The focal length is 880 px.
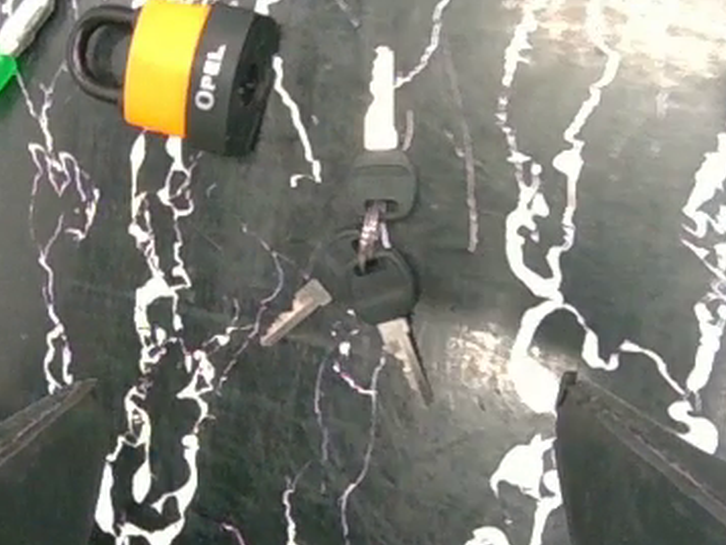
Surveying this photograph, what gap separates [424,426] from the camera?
0.953 ft

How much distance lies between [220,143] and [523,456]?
0.453 feet

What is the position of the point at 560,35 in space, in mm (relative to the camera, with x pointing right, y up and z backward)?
(58, 70, -264)

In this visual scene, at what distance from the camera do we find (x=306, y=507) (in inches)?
12.04

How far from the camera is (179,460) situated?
31.8 centimetres

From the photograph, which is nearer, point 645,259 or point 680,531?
point 680,531

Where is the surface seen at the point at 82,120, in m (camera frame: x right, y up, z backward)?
(-0.100, 0.054, -0.312)

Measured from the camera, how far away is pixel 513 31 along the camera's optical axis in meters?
0.27

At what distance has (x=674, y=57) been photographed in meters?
0.26

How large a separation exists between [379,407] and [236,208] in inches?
3.25

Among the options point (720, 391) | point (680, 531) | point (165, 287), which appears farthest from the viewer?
point (165, 287)

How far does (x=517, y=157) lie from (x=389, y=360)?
7.7 cm

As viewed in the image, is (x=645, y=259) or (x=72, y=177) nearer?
(x=645, y=259)

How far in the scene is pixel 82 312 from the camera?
0.32 m

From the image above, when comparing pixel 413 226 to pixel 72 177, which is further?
pixel 72 177

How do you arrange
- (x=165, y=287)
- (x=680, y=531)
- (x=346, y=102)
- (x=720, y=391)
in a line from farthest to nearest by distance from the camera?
(x=165, y=287) > (x=346, y=102) > (x=720, y=391) > (x=680, y=531)

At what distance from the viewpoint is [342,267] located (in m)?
0.28

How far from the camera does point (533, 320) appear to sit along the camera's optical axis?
0.28 meters

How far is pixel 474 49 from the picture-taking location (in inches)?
10.70

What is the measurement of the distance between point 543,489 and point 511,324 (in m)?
0.05

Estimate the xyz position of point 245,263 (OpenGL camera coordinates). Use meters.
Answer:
(-0.041, 0.003, -0.302)

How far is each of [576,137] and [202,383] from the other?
15.2 centimetres

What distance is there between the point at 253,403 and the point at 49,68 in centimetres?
14.0
